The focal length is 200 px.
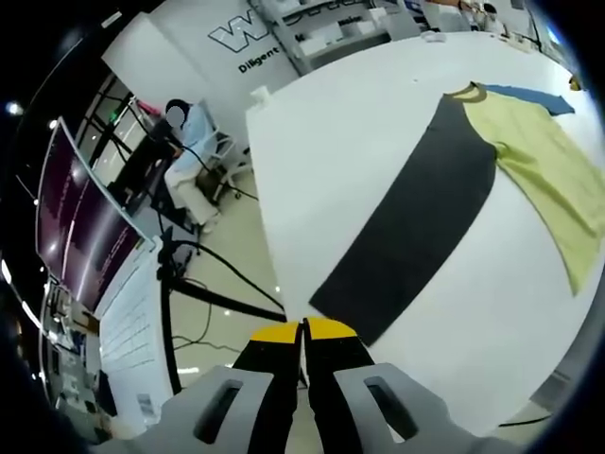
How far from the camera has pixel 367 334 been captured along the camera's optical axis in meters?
0.173

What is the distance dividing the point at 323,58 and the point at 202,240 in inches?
99.86

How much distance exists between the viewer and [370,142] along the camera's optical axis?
313mm

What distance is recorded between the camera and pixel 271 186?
37.4 centimetres

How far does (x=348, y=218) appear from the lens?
25.7 cm

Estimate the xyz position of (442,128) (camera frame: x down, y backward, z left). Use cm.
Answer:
(-16.5, -24.9, -22.8)

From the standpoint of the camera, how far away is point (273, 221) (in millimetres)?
320

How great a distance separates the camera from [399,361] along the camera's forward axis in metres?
0.144

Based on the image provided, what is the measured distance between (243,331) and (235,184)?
154.0 cm

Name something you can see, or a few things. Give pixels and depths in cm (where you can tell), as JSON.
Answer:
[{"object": "seated person", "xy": [189, 132], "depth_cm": 143.6}, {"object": "white wall", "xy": [180, 47]}]

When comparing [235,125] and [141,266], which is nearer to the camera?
[141,266]

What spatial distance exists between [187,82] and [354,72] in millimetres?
2095

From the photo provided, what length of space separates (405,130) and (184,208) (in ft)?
6.537

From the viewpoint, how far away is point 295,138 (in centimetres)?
43.6

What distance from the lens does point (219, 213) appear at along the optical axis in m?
1.954

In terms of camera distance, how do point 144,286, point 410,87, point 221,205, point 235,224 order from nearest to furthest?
1. point 144,286
2. point 410,87
3. point 235,224
4. point 221,205

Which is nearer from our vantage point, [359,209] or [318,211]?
[359,209]

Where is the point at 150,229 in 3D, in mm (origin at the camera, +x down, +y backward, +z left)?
(26, -1459, 1450)
